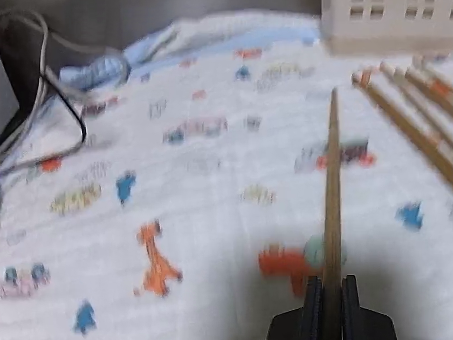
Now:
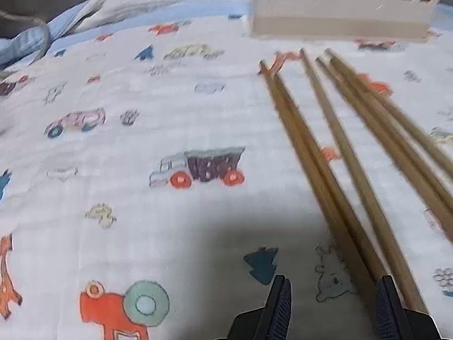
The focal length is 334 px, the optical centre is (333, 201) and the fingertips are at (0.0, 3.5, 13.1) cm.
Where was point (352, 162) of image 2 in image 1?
out of view
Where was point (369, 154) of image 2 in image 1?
out of view
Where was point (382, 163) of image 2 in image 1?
out of view
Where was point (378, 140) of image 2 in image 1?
out of view
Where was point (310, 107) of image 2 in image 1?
[407, 106]
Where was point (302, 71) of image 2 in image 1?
[387, 81]
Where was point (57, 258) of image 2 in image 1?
[220, 234]
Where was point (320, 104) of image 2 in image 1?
[413, 104]
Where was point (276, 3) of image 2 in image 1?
[352, 27]
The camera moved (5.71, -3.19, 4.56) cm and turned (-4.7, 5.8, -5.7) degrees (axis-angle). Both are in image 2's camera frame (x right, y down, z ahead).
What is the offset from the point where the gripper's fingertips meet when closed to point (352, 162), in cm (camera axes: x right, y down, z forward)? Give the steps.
In image 1: out of view, so can't triangulate
Estimated depth ≈ 18.8 cm
Right of the camera = (x − centre x) × depth / focal length = (352 − 333) × 18.8 / 334 = 1.1 cm
Down from the camera = (y − centre y) × depth / focal length = (162 − 201) × 18.8 / 334 = -2.2 cm
From the fingertips = (right, down, depth) − fingertips = (1.1, -2.2, 18.8) − (0.0, 3.5, 13.1) = (1.1, -5.7, 5.7) cm
If I closed now, would that point be between the fingertips? no
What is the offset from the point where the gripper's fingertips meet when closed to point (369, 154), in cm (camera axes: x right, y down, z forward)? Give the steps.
In image 1: out of view, so can't triangulate
Estimated depth ≈ 19.7 cm
Right of the camera = (x − centre x) × depth / focal length = (369 − 333) × 19.7 / 334 = 2.1 cm
Down from the camera = (y − centre y) × depth / focal length = (154 − 201) × 19.7 / 334 = -2.8 cm
From the fingertips = (right, down, depth) − fingertips = (2.1, -2.8, 19.7) − (0.0, 3.5, 13.1) = (2.1, -6.3, 6.6) cm
If I closed now, would that point be between the fingertips? no
